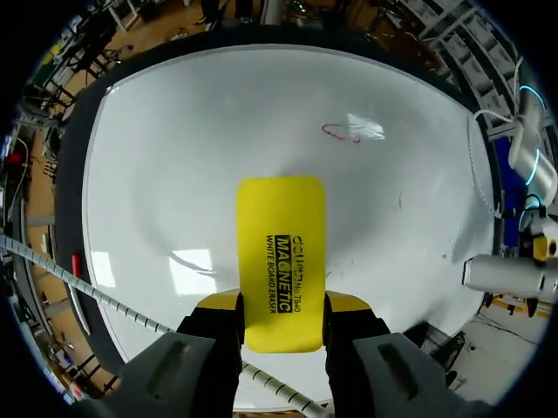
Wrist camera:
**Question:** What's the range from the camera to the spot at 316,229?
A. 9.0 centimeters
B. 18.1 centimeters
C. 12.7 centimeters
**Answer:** A. 9.0 centimeters

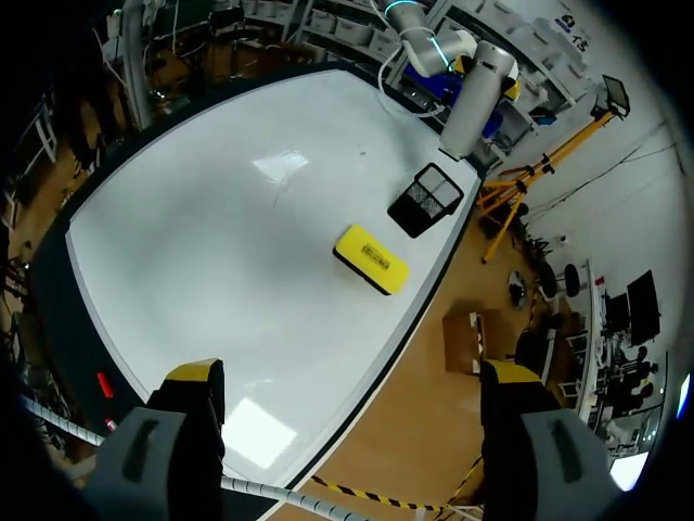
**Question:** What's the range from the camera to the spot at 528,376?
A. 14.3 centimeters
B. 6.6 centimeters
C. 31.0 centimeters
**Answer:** B. 6.6 centimeters

